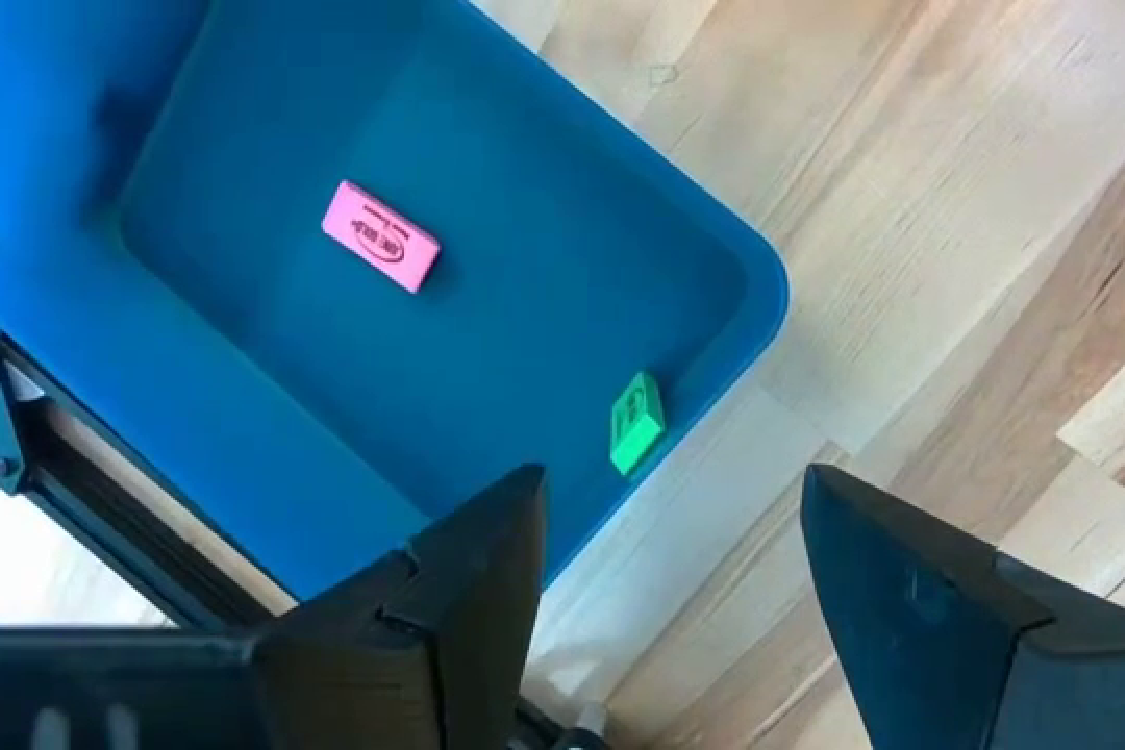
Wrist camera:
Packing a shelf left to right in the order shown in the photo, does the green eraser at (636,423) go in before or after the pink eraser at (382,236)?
after
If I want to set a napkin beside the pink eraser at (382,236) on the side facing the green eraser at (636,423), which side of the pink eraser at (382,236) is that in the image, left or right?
right
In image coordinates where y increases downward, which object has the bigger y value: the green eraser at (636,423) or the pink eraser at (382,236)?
the green eraser
